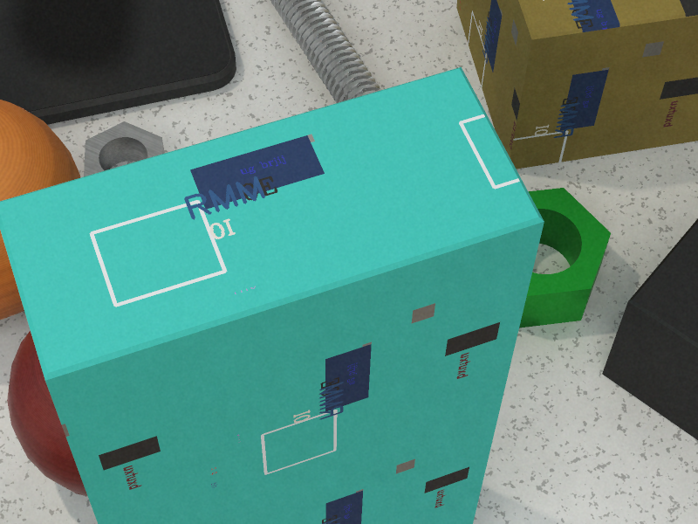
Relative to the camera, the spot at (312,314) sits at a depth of 26 centimetres.
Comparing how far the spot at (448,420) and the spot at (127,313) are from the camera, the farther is the spot at (448,420).
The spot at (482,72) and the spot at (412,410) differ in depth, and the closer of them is the spot at (412,410).
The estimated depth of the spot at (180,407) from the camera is 27 centimetres.
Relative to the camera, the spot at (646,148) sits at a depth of 49 centimetres.
